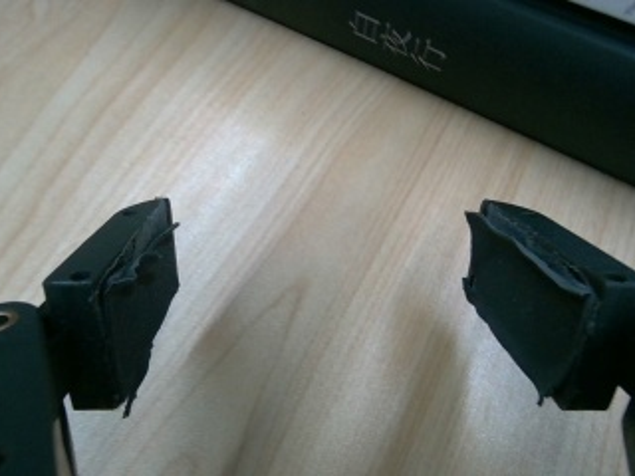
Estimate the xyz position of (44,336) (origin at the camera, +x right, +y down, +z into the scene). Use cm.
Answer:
(-4.1, 1.5, 6.2)

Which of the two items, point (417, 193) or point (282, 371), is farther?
point (417, 193)

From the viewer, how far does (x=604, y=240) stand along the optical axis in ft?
0.414

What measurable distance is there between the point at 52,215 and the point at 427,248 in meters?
0.112

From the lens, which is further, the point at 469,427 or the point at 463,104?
the point at 463,104

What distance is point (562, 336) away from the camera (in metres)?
0.071

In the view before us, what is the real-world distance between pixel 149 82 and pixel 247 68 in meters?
0.035

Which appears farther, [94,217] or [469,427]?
[94,217]

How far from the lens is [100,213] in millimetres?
126

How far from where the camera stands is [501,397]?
0.106 metres

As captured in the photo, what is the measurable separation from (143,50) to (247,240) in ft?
0.303

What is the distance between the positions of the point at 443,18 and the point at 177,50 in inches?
3.76

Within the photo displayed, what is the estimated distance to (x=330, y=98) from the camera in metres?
0.149

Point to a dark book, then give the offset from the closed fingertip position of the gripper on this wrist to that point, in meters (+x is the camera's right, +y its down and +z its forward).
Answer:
[516,68], offset (0.053, -0.050, 0.012)

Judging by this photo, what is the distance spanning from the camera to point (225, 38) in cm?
16.2

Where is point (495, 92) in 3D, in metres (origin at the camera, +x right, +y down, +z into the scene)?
(0.054, -0.044, 0.133)

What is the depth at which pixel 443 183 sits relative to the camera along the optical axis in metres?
0.134

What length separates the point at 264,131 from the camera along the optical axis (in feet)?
0.465
